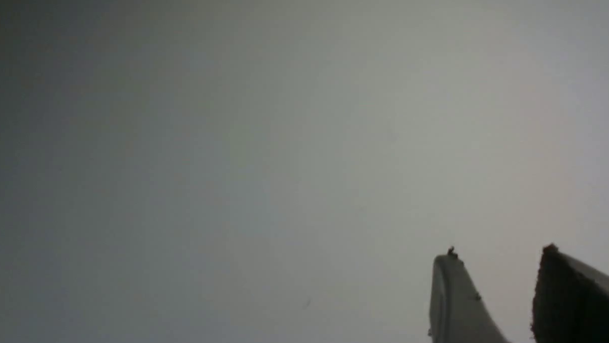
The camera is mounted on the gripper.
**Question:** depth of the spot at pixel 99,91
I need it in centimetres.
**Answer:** 47.7 cm

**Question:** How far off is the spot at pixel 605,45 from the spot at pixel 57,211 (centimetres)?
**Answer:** 57.4 cm

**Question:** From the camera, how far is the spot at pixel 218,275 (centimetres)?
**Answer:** 45.0 cm

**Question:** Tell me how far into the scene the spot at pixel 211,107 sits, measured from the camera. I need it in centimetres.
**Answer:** 47.0 cm

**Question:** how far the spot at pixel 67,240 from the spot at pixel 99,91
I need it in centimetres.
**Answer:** 15.3 cm

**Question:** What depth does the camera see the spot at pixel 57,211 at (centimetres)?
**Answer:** 46.4 cm

